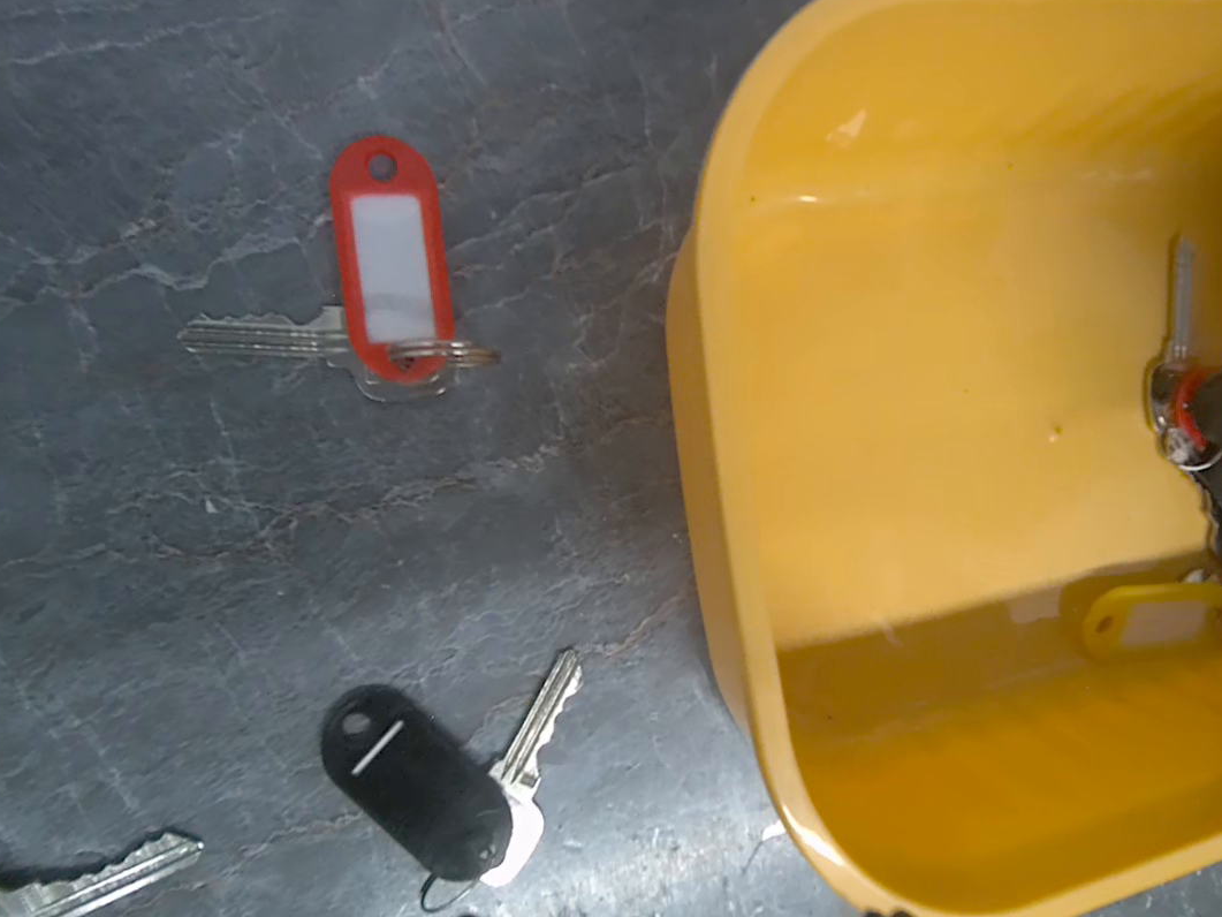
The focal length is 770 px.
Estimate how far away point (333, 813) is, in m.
0.171
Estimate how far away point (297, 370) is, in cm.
16.6
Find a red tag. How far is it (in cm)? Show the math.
Position in the image: (397, 297)
Edges: (341, 266), (444, 253)
Span in the image = sqrt((444 - 341)^2 + (266 - 253)^2) = 104 px
Real span: about 2.2 cm
Distance from the camera = focal length * real span / span in the image = 770 * 2.2 / 104 = 16.3 cm
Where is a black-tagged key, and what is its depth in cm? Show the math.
Position in the image: (397, 764)
Edges: (335, 704), (500, 862)
Span in the image = sqrt((500 - 335)^2 + (862 - 704)^2) = 228 px
Real span: about 5.0 cm
Distance from the camera = focal length * real span / span in the image = 770 * 5.0 / 228 = 16.9 cm
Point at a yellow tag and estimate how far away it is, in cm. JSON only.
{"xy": [1141, 620], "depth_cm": 22.4}
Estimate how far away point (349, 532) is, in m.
0.170
